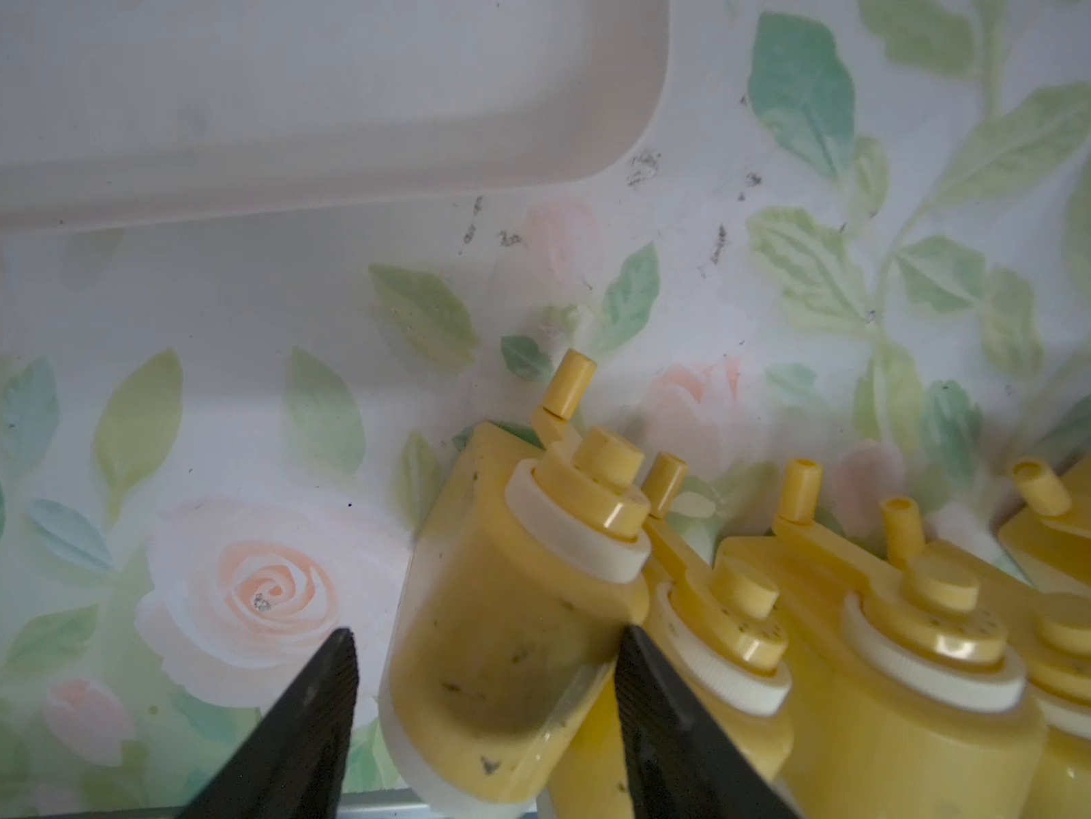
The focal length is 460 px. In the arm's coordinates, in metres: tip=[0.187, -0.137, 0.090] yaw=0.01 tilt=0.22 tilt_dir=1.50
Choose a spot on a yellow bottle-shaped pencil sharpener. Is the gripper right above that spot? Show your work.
Yellow bottle-shaped pencil sharpener: at (920, 726)
Spot straight below the gripper: (491, 657)
Gap right in the picture ≈ 0.102 m
Gap up in the picture ≈ -0.025 m
Picture right, in the arm's axes = (cos(yaw), sin(yaw)) = (cos(0.01), sin(0.01)) = (1.000, 0.010)
Picture up, in the arm's axes = (-sin(yaw), cos(yaw)) = (-0.010, 1.000)
Move = gap right · picture right + gap up · picture up = 0.102 · (1.000, 0.010) + (-0.025) · (-0.010, 1.000) = (0.102, -0.024) m
New position = tip + move = (0.187, -0.137) + (0.102, -0.024) = (0.289, -0.161) m
Distance to move = √(0.102² + (-0.024)²) = 0.105 m
Lined up (within 0.02 m)? 0.105 ≥ 0.02, so no
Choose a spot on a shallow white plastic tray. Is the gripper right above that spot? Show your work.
Shallow white plastic tray: at (34, 112)
Spot straight below the gripper: (491, 657)
Gap right in the picture ≈ -0.140 m
Gap up in the picture ≈ 0.118 m
Picture right, in the arm's axes = (cos(yaw), sin(yaw)) = (cos(0.01), sin(0.01)) = (1.000, 0.010)
Picture up, in the arm's axes = (-sin(yaw), cos(yaw)) = (-0.010, 1.000)
Move = gap right · picture right + gap up · picture up = -0.140 · (1.000, 0.010) + 0.118 · (-0.010, 1.000) = (-0.141, 0.117) m
New position = tip + move = (0.187, -0.137) + (-0.141, 0.117) = (0.046, -0.020) m
Distance to move = √((-0.141)² + 0.117²) = 0.183 m
Lined up (within 0.02 m)? 0.183 ≥ 0.02, so no
